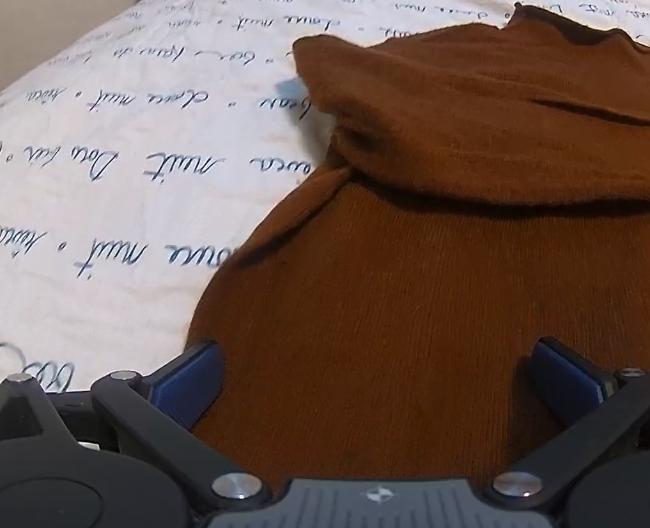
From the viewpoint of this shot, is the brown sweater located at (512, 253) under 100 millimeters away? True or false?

false

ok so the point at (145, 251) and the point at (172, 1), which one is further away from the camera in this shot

the point at (172, 1)

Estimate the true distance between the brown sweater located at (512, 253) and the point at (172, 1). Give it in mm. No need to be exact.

roughly 537 millimeters

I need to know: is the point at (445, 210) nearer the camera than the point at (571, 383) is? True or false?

false

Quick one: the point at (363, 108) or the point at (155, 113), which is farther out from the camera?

the point at (155, 113)

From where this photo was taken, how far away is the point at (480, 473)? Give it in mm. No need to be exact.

roughly 114 millimeters

